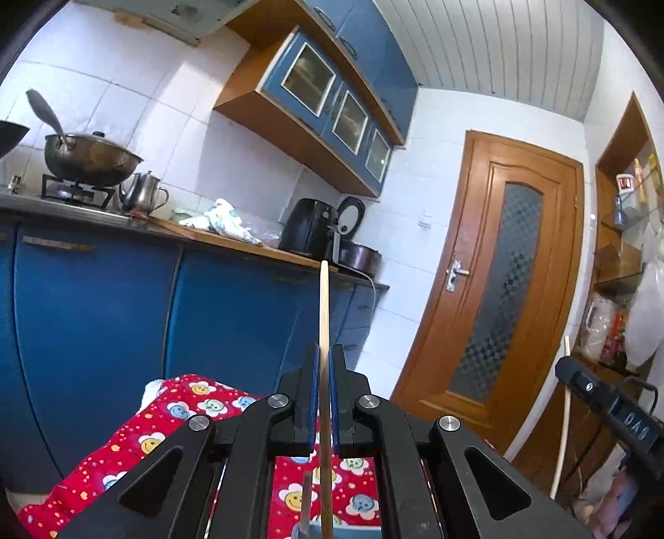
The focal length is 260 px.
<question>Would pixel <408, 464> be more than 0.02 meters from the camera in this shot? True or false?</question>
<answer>true</answer>
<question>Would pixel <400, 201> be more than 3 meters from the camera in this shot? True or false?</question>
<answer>false</answer>
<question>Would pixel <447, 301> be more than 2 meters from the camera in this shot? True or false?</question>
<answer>false</answer>
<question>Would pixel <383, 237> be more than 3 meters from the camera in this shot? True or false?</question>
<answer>false</answer>
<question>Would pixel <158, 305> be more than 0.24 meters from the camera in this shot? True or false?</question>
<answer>true</answer>
